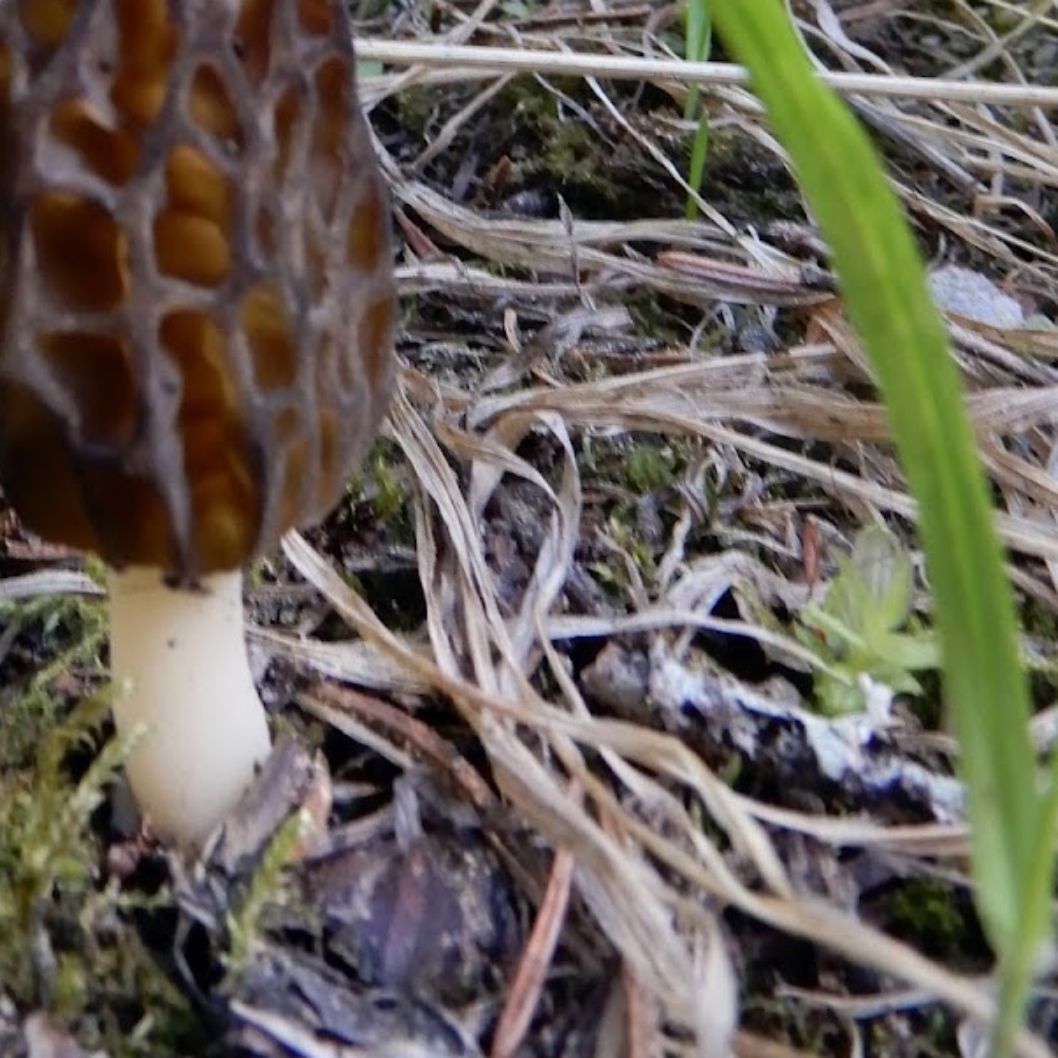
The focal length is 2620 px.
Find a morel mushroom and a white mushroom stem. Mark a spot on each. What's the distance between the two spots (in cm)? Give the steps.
Morel mushroom: pixel (171, 266), depth ≈ 19.8 cm
White mushroom stem: pixel (183, 698), depth ≈ 21.6 cm
Offset in the image plane ≈ 3.6 cm
Depth offset = 21.6 − 19.8 = 1.8 cm
Distance = √(offset in the image plane² + depth offset²) = √(3.6² + 1.8²) = 4.0 cm
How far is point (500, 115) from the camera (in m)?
0.298
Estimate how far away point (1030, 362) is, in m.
0.256
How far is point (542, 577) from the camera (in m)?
0.233
